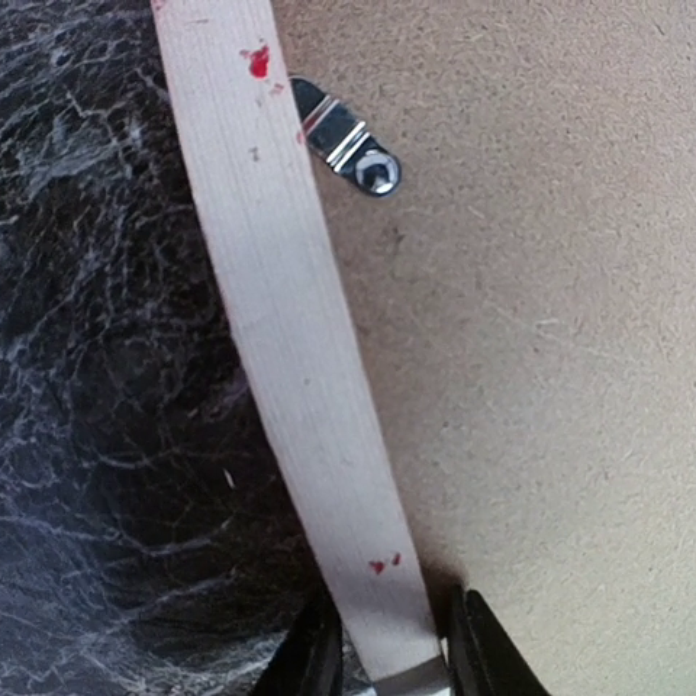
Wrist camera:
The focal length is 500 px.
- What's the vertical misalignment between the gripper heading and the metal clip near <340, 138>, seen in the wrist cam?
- 3.4 inches up
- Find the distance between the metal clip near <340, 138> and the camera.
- roughly 3.0 inches
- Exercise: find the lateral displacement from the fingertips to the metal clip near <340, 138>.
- 0.4 inches left
